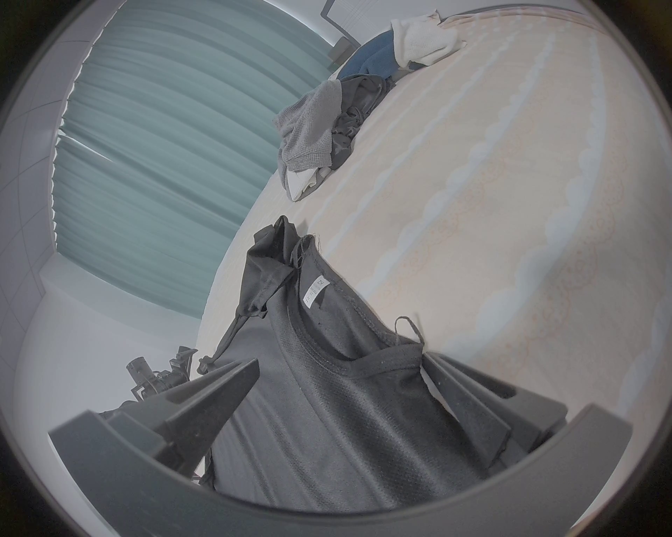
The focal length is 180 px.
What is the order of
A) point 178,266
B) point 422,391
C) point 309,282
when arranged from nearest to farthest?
point 422,391
point 309,282
point 178,266

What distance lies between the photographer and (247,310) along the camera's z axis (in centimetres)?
24.9

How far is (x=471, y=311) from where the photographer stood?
0.077 m

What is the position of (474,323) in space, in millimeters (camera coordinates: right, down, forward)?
(69, 27, 74)

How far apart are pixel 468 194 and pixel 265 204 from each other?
2.348 ft

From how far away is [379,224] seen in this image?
0.154 meters

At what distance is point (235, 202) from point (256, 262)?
1549mm

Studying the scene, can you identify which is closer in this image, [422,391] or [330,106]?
[422,391]

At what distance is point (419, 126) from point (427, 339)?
22.0 centimetres

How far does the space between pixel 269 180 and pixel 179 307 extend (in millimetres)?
2233

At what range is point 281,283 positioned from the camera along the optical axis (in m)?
0.205

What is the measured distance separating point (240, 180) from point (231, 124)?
46.3 centimetres

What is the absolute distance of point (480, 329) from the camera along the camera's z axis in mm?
71

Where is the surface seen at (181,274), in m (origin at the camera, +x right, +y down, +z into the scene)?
(-1.782, 0.071, 1.702)

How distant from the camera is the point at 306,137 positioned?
240mm

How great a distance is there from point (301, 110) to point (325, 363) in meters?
0.389

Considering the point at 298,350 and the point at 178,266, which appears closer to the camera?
the point at 298,350

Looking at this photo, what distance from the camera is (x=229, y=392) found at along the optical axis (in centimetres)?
6.3

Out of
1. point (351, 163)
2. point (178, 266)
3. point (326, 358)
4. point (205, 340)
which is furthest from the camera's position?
point (178, 266)

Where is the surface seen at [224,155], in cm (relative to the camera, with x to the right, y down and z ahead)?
(-87.3, -89.4, 113.8)

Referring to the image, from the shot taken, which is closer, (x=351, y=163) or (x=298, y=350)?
(x=298, y=350)

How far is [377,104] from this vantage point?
279 mm

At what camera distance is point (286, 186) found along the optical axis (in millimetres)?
353
